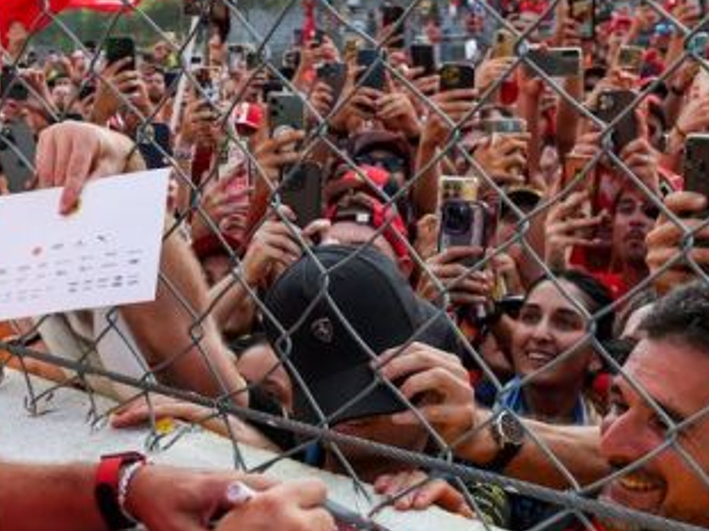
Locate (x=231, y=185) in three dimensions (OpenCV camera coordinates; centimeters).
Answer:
(-38, -25, 356)

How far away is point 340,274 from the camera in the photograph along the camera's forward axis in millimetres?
2415

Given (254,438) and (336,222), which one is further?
(336,222)

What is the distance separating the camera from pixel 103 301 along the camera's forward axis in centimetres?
156

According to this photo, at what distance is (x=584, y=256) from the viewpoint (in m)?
4.18

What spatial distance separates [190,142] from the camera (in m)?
3.23

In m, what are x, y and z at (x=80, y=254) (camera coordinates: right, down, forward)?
(-0.39, -0.02, 1.64)

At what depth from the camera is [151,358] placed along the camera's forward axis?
6.78 ft

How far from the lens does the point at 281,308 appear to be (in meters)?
2.54

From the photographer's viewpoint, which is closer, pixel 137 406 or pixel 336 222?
pixel 137 406

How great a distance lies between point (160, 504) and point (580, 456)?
0.97 meters

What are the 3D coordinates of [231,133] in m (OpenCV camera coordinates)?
(-0.18, -0.19, 1.64)

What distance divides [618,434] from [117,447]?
30.6 inches

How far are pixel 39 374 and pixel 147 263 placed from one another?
1.81 ft

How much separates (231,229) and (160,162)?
5.75 feet

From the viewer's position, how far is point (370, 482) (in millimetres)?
1797

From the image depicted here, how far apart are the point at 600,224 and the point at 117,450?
267 cm

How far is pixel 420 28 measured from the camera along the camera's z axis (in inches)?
483

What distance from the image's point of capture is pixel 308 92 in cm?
523

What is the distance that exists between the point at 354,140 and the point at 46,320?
3357 millimetres
